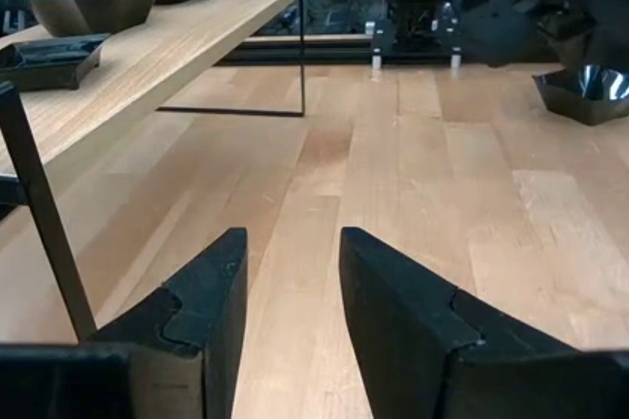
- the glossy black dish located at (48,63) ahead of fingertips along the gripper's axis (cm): 16.1
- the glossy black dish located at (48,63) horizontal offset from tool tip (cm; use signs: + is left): 11.8
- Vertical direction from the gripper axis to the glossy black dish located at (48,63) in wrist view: up
